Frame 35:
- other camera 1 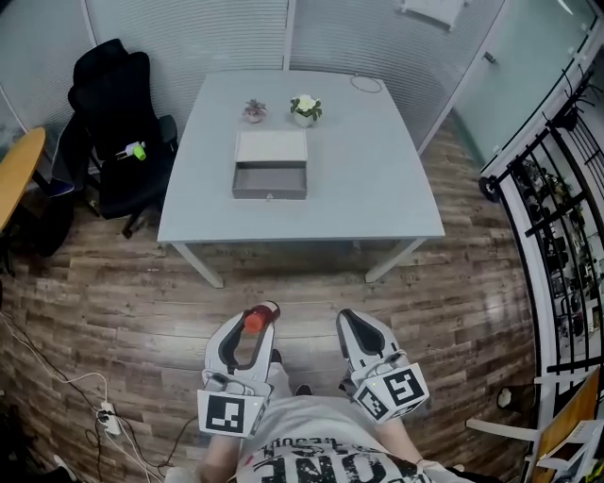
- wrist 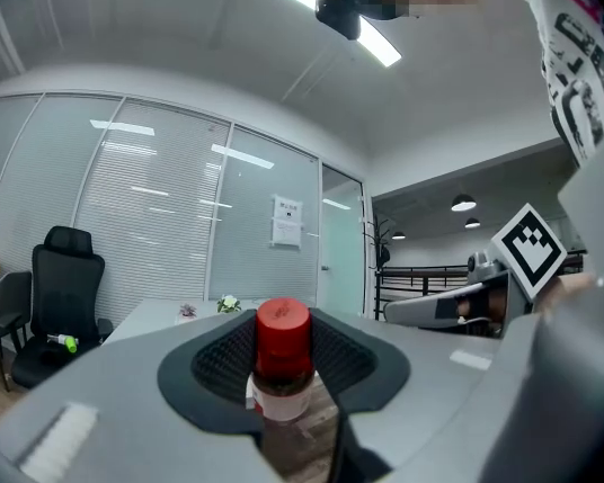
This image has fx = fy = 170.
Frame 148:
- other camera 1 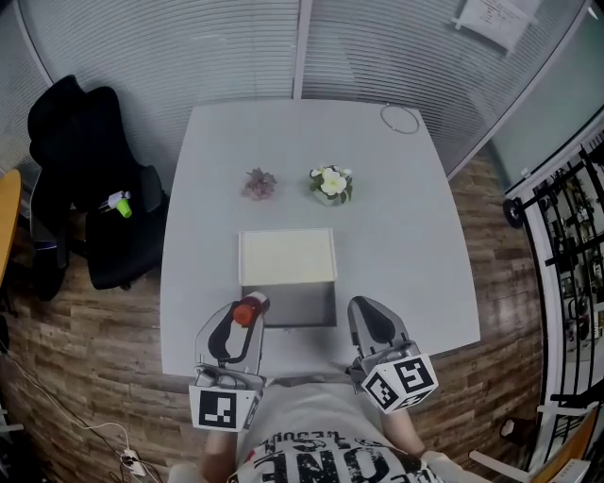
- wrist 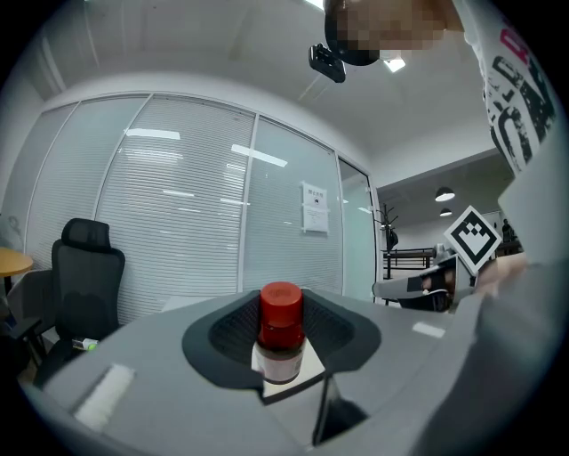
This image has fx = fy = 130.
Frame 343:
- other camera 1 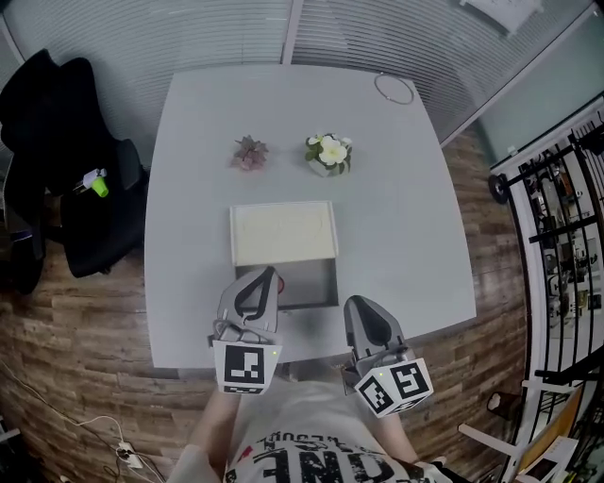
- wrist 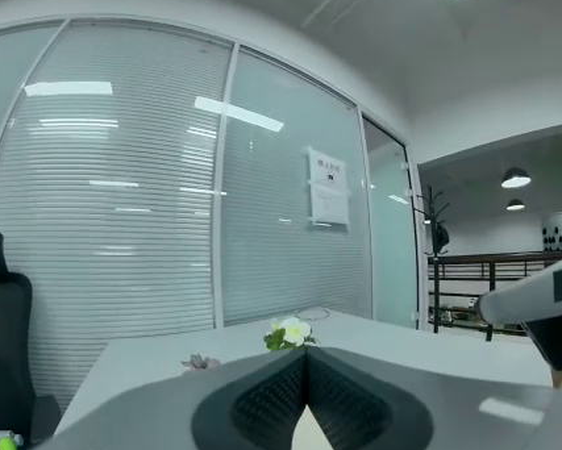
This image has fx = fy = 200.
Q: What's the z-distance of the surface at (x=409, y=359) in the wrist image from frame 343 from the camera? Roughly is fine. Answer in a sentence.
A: It's about 0.4 m away.
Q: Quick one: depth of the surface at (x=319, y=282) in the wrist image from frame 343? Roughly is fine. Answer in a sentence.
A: It's roughly 1.1 m from the lens.
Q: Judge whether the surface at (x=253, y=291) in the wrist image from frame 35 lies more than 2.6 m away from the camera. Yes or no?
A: no
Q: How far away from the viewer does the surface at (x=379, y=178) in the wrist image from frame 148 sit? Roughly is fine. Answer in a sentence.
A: That's 2.1 m.
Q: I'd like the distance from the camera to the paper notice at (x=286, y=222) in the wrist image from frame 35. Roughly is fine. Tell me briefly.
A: Close to 1.6 m.
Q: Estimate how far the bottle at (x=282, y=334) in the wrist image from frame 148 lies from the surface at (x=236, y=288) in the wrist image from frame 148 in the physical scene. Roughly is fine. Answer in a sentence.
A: My estimate is 0.9 m.
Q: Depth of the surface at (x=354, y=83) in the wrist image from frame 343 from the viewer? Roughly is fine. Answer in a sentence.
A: Its depth is about 1.7 m.
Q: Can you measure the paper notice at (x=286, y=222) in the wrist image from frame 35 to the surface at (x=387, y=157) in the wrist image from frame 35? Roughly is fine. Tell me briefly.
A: Roughly 2.1 m.
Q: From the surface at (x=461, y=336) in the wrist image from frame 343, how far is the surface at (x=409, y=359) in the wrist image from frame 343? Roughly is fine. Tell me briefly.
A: Roughly 0.3 m.
